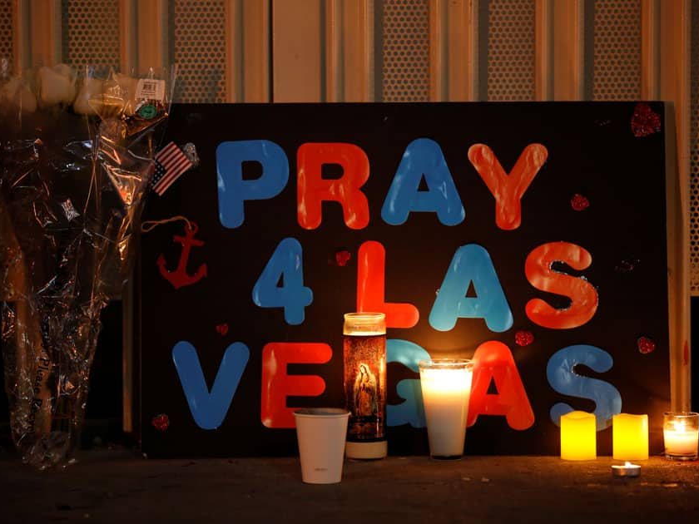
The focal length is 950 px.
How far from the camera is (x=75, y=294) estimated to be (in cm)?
335

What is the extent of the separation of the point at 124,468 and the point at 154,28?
5.50 ft

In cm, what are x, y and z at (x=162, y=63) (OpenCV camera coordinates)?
(-73, -77, 369)

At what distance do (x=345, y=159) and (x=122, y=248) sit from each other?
878mm

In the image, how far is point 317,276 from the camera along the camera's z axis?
3.54 meters

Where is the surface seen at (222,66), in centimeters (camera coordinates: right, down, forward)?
(-50, -77, 372)

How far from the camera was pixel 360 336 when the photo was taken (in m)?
3.34

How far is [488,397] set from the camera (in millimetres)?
3507

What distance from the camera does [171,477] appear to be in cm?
318

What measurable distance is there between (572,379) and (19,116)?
2203mm

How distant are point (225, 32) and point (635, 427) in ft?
6.99

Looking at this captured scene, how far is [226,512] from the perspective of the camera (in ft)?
8.92

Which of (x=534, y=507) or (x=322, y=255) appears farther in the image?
(x=322, y=255)

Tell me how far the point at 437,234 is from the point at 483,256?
189 millimetres

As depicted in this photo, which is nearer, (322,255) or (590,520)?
(590,520)

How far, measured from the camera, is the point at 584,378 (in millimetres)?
3511

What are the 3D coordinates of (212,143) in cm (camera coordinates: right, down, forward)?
(-51, -44, 353)

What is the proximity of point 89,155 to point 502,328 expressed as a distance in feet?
5.32

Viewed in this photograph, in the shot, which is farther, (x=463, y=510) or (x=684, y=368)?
(x=684, y=368)

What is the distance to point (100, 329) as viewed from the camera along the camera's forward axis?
11.2ft

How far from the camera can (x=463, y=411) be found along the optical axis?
3.37m
